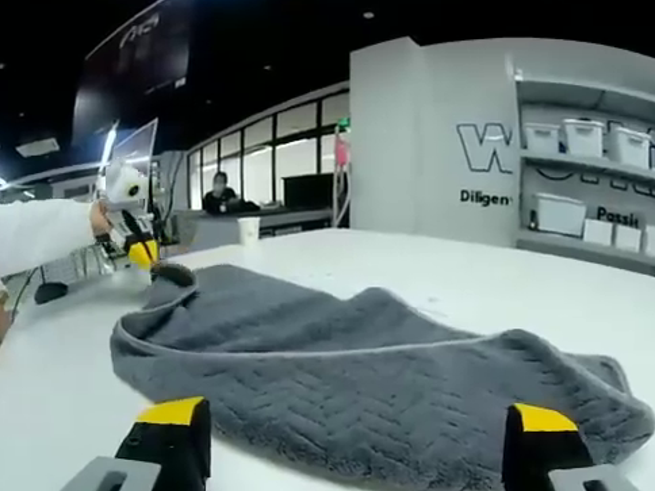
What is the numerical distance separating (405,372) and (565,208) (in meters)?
2.099

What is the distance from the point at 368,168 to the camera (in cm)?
285.9

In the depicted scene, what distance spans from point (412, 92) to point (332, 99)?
1.677m

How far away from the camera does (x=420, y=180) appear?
102.92 inches

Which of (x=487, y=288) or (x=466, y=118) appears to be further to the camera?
(x=466, y=118)

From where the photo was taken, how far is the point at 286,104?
426.9 centimetres

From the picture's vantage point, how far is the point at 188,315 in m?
0.321

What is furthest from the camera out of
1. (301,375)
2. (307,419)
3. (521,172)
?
(521,172)

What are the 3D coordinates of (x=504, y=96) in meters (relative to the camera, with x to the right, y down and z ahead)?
(1.529, -1.398, 1.961)

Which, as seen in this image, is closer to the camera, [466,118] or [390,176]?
[466,118]

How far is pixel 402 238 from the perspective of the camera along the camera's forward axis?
37.38 inches

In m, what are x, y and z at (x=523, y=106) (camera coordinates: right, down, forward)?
(1.619, -1.261, 1.819)

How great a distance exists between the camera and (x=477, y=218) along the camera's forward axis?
232.9 cm

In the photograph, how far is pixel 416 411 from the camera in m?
0.158

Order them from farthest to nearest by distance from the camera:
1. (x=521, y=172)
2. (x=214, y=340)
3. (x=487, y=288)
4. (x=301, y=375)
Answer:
(x=521, y=172) > (x=487, y=288) > (x=214, y=340) > (x=301, y=375)

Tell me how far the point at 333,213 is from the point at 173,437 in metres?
3.008

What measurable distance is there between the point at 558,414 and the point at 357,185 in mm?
2992

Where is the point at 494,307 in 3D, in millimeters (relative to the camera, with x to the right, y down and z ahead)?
(232, 83, 343)

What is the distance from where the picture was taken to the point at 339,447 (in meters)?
0.133

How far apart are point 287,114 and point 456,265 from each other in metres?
4.526

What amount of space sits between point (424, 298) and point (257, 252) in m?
0.503

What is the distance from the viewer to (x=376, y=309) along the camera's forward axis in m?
0.328

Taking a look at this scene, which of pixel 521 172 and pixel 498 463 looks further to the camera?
pixel 521 172
